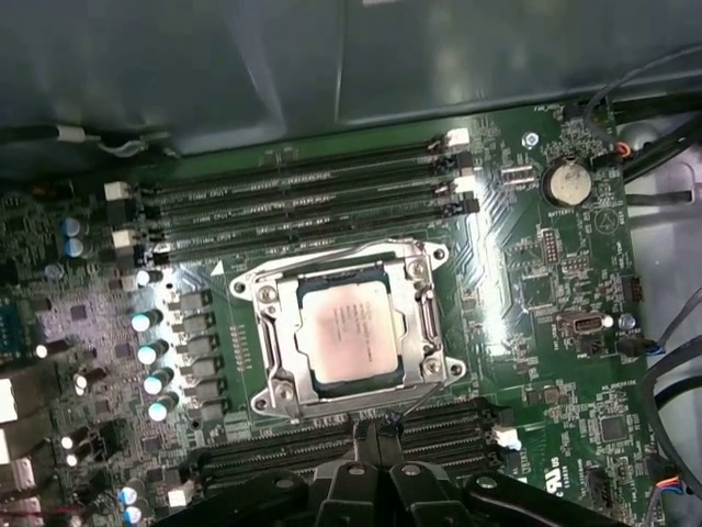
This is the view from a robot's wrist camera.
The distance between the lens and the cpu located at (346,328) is 20 centimeters.
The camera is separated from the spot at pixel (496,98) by 19 centimeters.
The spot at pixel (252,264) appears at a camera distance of 20 centimeters.
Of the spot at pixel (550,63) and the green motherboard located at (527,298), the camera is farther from the green motherboard located at (527,298).
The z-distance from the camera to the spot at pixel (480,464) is 21 centimeters.
